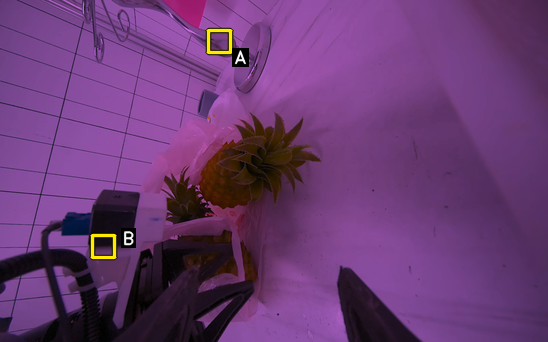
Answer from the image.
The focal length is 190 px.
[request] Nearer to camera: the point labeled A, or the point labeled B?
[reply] The point labeled B
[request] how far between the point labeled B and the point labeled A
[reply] 0.418 m
